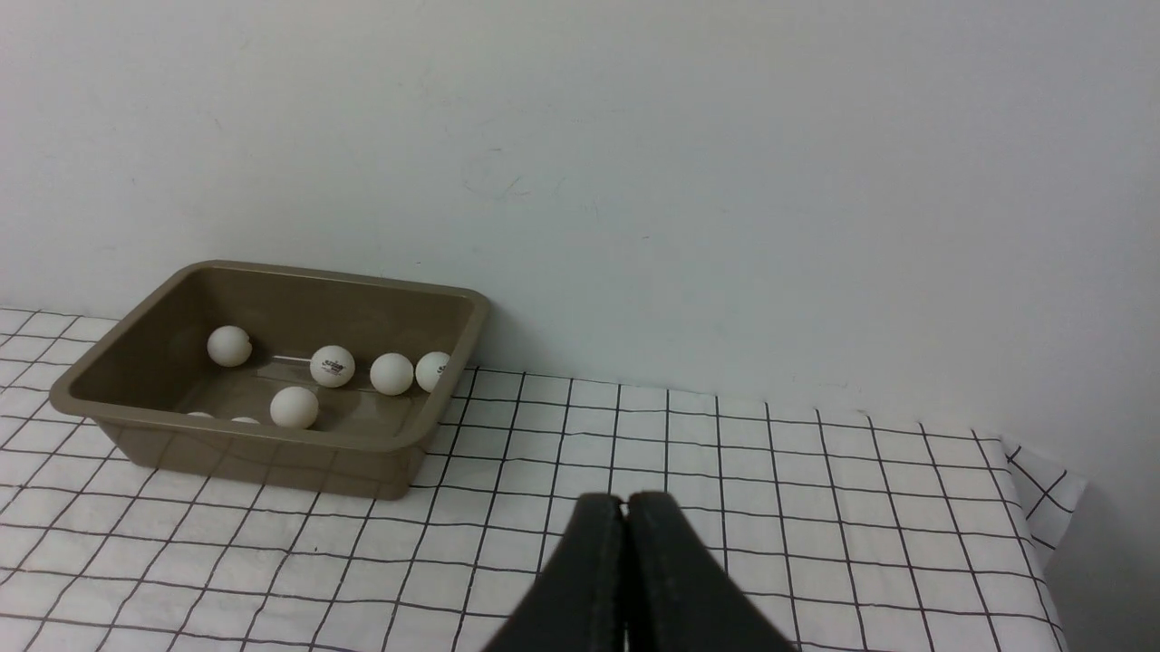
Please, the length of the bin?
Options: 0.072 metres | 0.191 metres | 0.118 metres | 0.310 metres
0.310 metres
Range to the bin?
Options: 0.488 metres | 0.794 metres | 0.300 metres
0.794 metres
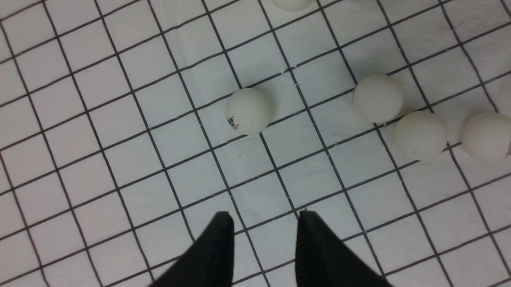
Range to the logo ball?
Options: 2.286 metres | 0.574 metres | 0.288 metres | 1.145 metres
0.288 metres
